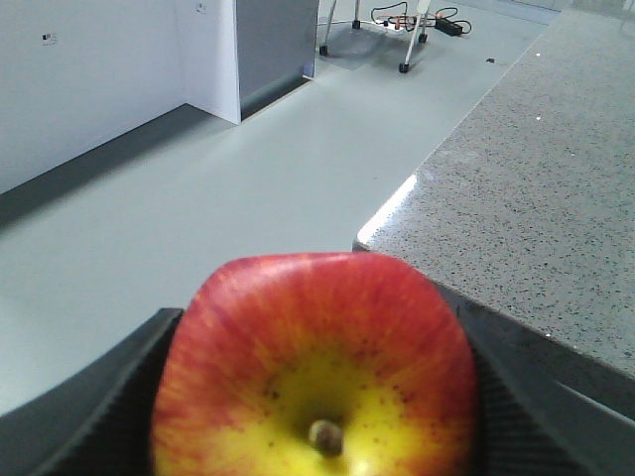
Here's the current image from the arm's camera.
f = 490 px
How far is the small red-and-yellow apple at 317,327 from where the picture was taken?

2.4 inches

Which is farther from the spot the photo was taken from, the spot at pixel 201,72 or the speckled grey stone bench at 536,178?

the spot at pixel 201,72

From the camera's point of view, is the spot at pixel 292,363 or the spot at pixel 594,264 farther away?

the spot at pixel 594,264

